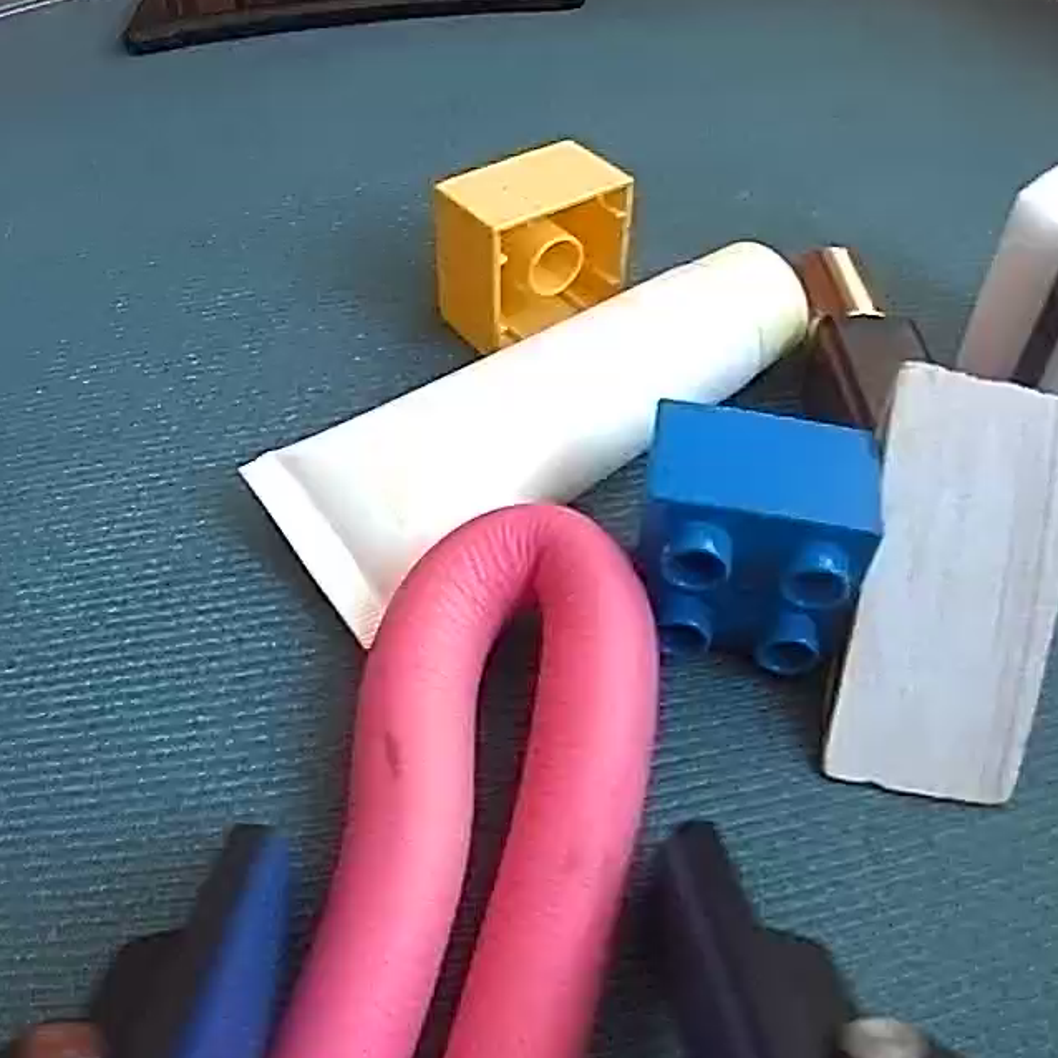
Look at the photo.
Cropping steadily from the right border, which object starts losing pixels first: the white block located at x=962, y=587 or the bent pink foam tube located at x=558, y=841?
the white block

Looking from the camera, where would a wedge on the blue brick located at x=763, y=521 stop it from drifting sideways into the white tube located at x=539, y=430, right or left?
left

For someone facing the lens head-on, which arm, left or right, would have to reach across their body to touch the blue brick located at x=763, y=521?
right

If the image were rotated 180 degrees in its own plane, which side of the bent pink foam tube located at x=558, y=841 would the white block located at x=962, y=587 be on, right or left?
left

